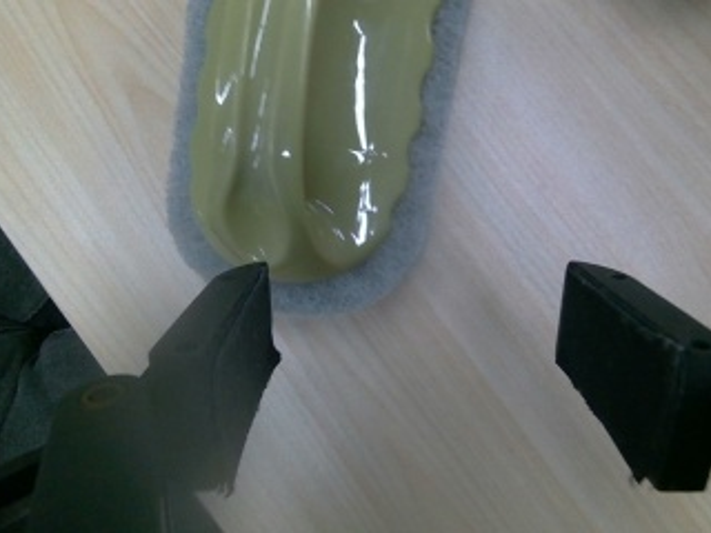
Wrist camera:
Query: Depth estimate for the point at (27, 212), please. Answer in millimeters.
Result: 177 millimeters
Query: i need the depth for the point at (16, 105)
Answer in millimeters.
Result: 175 millimeters
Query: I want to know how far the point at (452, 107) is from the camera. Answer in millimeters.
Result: 153 millimeters
